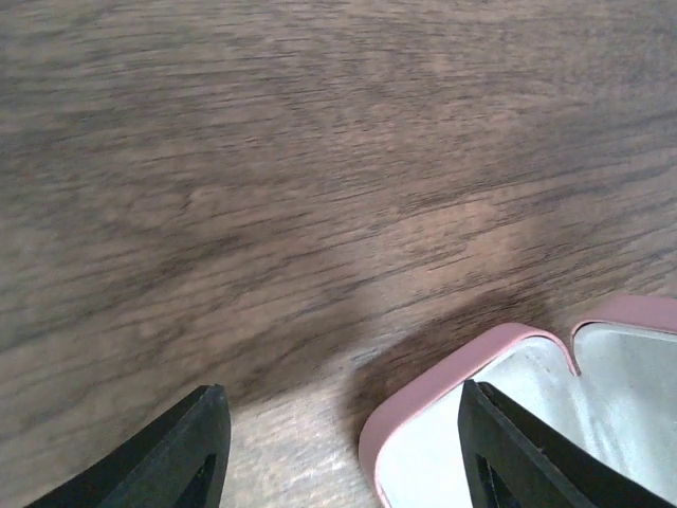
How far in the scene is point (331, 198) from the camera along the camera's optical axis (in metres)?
0.112

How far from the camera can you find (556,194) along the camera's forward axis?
0.135 metres

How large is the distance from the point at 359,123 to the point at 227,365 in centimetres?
7.3

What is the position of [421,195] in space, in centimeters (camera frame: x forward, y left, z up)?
(12.0, -2.3, 1.8)

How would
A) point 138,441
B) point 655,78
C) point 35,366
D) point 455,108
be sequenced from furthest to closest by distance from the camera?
point 655,78, point 455,108, point 35,366, point 138,441

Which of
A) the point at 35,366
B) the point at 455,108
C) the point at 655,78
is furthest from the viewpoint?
the point at 655,78

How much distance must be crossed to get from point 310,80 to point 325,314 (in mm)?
62

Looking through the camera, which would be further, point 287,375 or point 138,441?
point 287,375

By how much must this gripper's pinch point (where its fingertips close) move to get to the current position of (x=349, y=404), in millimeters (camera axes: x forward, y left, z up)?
(23, -1, -7)

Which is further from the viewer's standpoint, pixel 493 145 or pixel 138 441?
pixel 493 145

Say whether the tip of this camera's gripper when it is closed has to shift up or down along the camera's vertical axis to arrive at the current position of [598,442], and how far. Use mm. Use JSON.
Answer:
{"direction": "down", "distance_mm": 28}

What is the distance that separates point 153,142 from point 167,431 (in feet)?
0.212

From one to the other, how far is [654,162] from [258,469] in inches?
6.57

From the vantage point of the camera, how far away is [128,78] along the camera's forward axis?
9.5 cm

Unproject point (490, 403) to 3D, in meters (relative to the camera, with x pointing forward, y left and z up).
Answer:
(0.079, -0.028, -0.028)

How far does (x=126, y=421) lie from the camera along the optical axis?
0.100m

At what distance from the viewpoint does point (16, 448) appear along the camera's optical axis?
0.093 meters

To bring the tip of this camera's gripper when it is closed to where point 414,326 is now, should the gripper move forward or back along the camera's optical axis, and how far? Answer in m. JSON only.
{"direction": "forward", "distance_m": 0.027}

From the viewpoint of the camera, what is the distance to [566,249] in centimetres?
13.8

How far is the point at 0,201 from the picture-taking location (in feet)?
0.292

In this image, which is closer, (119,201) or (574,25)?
(119,201)

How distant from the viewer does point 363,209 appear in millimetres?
115

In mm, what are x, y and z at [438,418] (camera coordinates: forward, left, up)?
(124, -29, -48)

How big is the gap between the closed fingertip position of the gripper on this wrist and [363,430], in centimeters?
2.7

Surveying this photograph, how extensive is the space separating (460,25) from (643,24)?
0.073m

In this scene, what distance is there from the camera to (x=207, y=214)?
0.102m

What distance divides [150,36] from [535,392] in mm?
148
